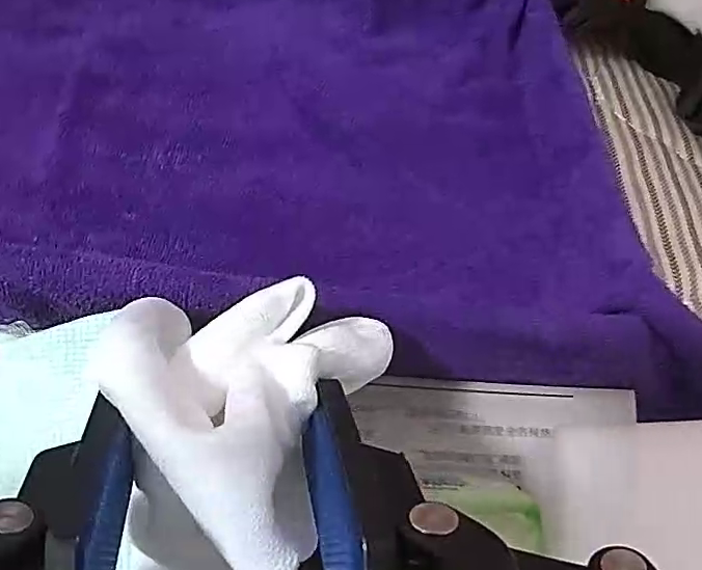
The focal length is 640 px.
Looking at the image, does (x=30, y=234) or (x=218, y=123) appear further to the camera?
(x=218, y=123)

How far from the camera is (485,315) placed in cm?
15.9

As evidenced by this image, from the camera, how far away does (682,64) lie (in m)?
0.289

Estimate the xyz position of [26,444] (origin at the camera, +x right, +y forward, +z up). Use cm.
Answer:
(-7.6, 13.5, -4.0)

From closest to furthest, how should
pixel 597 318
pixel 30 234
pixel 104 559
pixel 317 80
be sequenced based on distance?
pixel 104 559
pixel 597 318
pixel 30 234
pixel 317 80

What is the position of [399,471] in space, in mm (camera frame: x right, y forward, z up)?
(8, 95, -29)

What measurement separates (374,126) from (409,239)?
57mm

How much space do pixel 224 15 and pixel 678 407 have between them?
0.249 m

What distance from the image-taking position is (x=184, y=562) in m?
0.103

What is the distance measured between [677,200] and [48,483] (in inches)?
10.10

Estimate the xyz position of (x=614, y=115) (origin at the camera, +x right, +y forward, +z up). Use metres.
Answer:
(0.128, 0.278, 0.076)

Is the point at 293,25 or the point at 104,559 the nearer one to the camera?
the point at 104,559

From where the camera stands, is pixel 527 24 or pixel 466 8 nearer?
pixel 527 24

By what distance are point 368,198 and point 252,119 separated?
0.192 ft

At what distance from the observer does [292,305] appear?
12.6 cm

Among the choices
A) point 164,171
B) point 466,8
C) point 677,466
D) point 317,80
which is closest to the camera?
point 677,466

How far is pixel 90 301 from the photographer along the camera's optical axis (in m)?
0.158

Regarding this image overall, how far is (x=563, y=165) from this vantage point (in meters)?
0.215

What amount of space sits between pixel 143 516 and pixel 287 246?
0.377ft

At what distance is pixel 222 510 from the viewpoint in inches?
3.82

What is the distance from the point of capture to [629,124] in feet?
0.908

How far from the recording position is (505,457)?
0.551 ft

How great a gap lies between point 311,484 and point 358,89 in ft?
0.619
